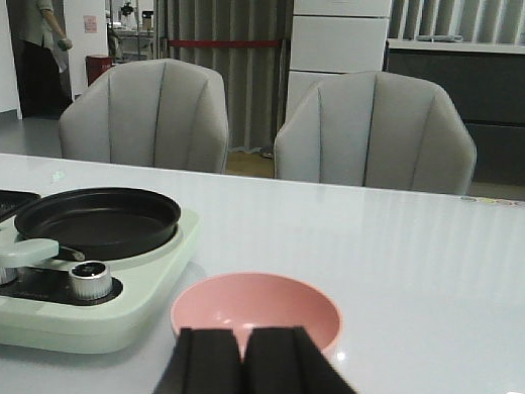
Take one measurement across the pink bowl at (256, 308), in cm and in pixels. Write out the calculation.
Physical span ~ 13.1 cm
Edges: (171, 314), (340, 314)
Span in pixels = 340 - 171 = 169 px
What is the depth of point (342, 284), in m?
0.549
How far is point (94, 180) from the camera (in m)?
0.873
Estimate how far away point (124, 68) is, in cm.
138.8
